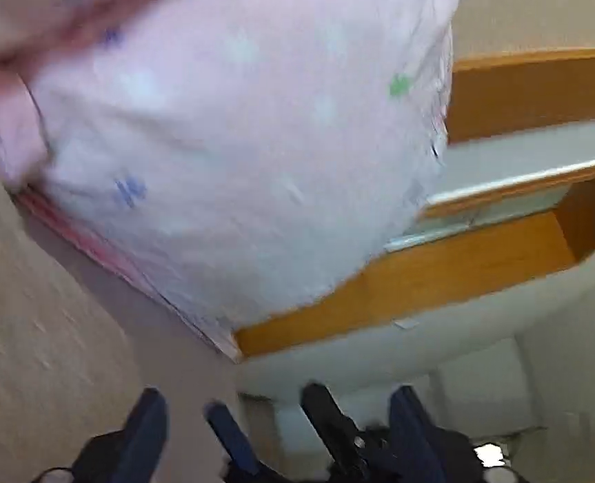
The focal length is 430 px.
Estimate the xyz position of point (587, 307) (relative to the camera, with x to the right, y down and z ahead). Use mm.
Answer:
(2107, 405, 2522)

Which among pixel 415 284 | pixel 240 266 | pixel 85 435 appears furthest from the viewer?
pixel 415 284

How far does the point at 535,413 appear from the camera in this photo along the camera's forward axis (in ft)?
10.77

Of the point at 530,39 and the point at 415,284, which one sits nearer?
the point at 530,39

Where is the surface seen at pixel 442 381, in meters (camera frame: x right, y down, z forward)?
(1.333, 1.240, 3.551)

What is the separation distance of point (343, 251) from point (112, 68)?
0.28 metres

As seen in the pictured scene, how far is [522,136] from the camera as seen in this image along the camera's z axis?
25.75 inches

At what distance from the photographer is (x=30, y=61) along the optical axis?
174mm

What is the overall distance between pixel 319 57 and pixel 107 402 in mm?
268

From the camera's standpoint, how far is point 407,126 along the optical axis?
1.128 feet

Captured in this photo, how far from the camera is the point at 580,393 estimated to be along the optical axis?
2641 mm

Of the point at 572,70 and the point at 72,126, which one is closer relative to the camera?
the point at 72,126

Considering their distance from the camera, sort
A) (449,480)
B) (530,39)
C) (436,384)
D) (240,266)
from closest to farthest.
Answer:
(449,480)
(240,266)
(530,39)
(436,384)

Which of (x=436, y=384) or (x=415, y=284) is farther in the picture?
(x=436, y=384)

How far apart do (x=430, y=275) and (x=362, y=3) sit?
1.62m

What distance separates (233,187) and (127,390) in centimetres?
17.2

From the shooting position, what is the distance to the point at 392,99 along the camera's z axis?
308 mm

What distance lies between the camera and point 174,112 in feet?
0.75

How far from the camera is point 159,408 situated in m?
0.10

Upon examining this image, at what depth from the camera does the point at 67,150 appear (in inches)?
8.52

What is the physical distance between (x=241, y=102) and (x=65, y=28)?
11.2 centimetres

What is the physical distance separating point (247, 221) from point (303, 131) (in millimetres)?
81

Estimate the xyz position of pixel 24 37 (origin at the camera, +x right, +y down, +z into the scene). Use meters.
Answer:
(-0.125, -0.101, 0.153)
